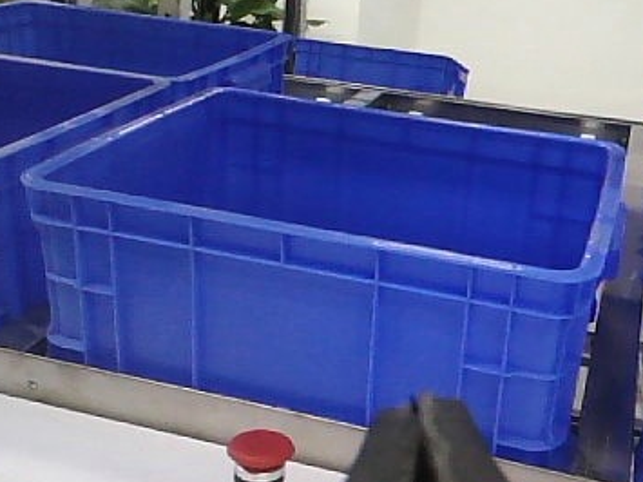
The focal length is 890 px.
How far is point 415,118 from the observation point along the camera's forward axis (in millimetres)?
869

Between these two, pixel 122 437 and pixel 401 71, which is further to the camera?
pixel 401 71

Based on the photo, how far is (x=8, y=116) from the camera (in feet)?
3.40

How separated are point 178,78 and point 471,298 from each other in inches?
20.17

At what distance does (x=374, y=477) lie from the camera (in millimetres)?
93

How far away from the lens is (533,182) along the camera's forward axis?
0.84 meters

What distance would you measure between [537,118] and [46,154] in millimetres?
943

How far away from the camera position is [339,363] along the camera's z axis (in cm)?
63.9

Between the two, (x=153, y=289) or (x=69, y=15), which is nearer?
(x=153, y=289)

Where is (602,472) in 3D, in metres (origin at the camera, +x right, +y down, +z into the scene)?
(0.192, 0.158, 0.599)

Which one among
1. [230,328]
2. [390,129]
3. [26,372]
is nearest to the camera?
[230,328]

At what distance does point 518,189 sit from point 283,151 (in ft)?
0.81

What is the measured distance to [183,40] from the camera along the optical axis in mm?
1286

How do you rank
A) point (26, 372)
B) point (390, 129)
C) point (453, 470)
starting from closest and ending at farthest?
point (453, 470) < point (26, 372) < point (390, 129)

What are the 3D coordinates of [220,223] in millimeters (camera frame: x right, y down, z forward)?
(-70, -12, 627)

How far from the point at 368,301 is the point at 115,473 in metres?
0.21

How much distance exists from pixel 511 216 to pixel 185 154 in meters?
0.33

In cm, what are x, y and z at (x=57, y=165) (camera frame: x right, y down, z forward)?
(-20.1, -5.8, 70.8)

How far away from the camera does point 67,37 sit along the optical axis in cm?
135.3

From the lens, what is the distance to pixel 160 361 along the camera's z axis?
27.45 inches

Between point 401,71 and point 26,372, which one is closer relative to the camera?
point 26,372

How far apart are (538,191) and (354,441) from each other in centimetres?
33.3

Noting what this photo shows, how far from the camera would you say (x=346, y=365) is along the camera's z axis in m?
0.64
